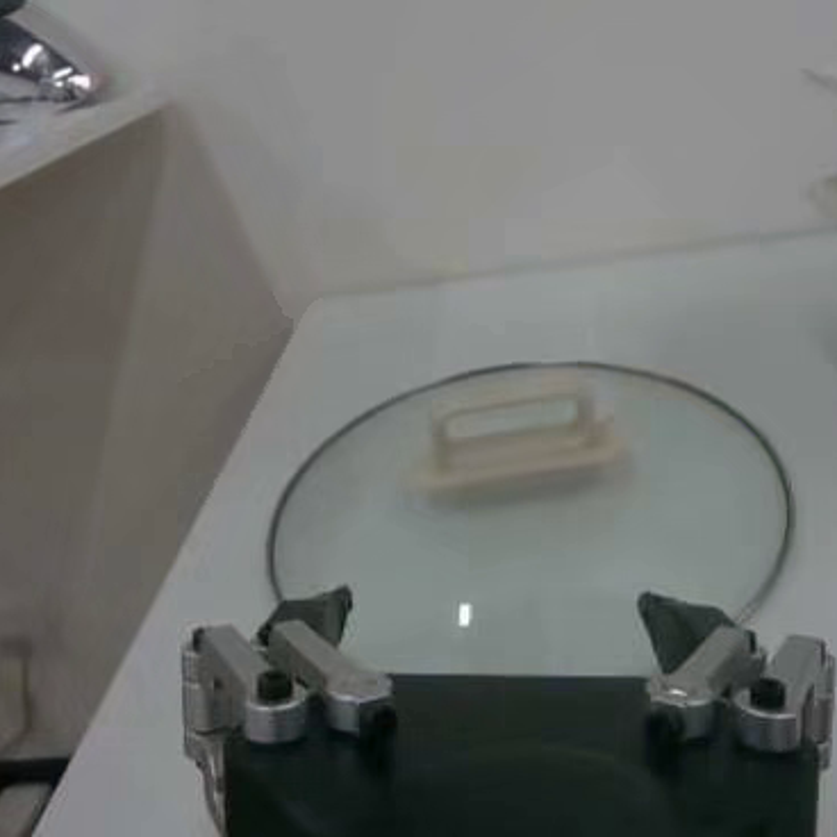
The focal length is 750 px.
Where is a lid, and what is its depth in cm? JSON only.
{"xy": [531, 492], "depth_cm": 41.4}
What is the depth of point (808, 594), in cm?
32.9
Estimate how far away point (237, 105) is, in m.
0.61
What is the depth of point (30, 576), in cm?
91.3
